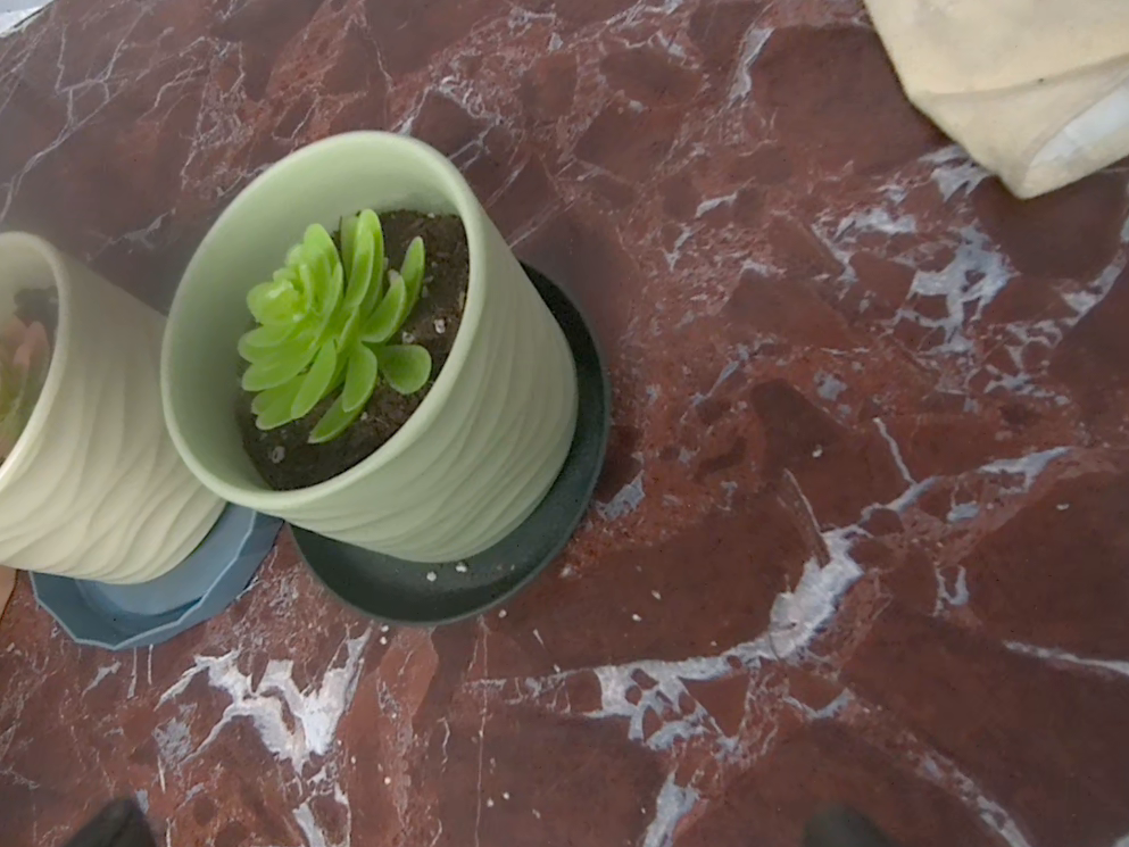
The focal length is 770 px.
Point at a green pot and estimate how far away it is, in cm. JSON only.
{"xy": [436, 497], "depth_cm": 20.7}
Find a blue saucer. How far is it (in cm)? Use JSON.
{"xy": [109, 615], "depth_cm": 32.0}
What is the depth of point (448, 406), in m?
0.182
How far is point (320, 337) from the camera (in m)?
0.212
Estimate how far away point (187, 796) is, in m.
0.285
